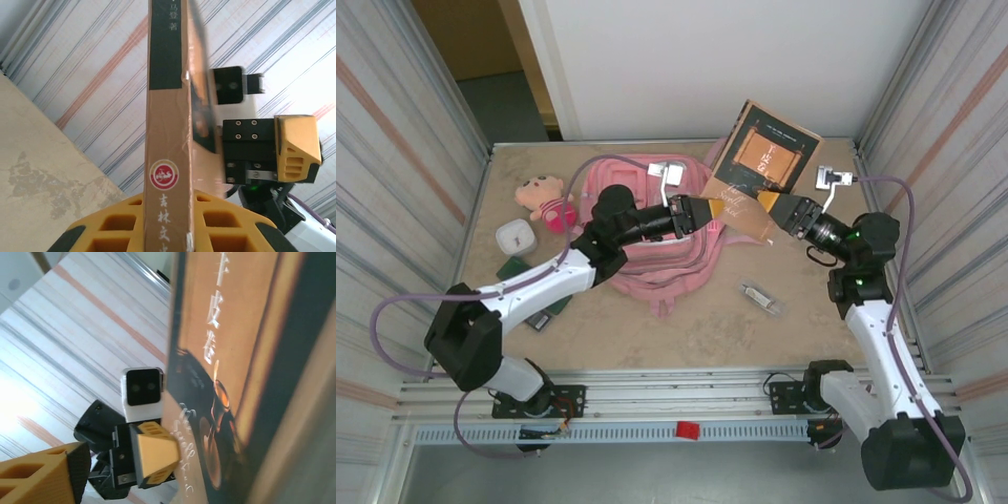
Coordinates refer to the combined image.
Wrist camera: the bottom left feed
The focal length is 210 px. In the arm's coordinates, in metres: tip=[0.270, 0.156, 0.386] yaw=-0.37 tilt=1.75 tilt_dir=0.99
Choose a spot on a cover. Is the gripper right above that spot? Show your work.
Cover: at (252, 357)
Spot straight below the gripper: (219, 492)
Offset right in the image ≈ 0.053 m
Offset up in the image ≈ -0.013 m, ignoring height (the point only appears above the landing spot because of the viewpoint)
Image right, in the arm's axes = (cos(yaw), sin(yaw)) = (cos(-0.37), sin(-0.37)) = (0.932, -0.362)
Image up, in the arm's axes = (-sin(yaw), cos(yaw)) = (0.362, 0.932)
Move = offset right × image right + offset up × image up = 0.053 × (0.932, -0.362) + (-0.013) × (0.362, 0.932) = (0.045, -0.031) m
New position = tip + move = (0.270, 0.156) + (0.045, -0.031) = (0.315, 0.125) m
Distance to move = √(0.045² + (-0.031)²) = 0.055 m
Lined up (within 0.02 m)? 0.055 ≥ 0.02, so no
